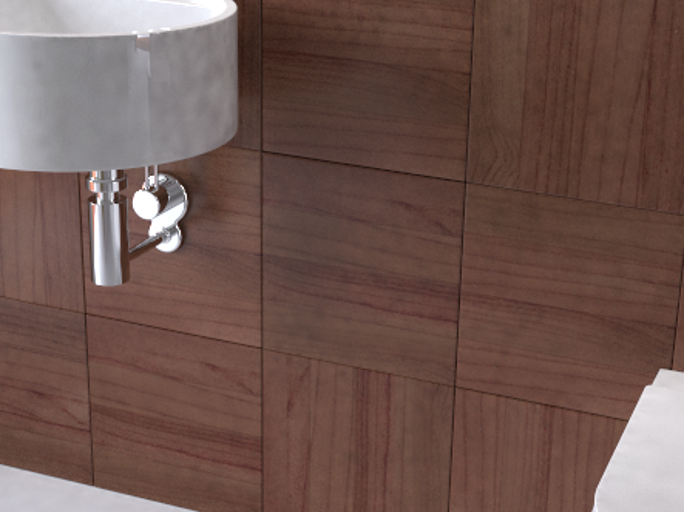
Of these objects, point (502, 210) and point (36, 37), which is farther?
point (502, 210)

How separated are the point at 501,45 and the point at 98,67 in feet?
1.74

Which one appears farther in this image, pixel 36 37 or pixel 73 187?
pixel 73 187

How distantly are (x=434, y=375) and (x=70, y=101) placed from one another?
0.69m

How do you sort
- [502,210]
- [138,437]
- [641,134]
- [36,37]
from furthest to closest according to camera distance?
[138,437] > [502,210] > [641,134] > [36,37]

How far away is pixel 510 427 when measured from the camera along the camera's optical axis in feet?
6.57

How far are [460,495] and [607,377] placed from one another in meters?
0.32

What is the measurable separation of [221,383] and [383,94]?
1.85 ft

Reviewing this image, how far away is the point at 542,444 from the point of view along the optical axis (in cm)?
199

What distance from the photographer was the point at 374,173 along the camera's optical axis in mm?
1961

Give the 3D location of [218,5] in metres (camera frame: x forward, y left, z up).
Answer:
(1.90, 0.17, 0.34)

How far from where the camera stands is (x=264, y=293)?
210cm

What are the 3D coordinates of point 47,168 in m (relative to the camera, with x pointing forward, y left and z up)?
(1.69, 0.35, 0.11)

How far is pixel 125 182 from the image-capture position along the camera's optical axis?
1953 mm

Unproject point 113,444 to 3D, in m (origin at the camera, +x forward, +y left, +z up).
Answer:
(2.32, 0.37, -0.31)

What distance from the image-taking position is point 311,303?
2074 millimetres

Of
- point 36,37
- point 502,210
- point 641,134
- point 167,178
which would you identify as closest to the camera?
point 36,37

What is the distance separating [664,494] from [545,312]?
0.46m

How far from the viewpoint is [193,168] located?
82.1 inches

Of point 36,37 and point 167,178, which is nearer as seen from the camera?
point 36,37

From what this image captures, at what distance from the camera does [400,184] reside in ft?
6.39

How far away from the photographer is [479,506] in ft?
6.78

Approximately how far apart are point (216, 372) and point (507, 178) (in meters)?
0.60
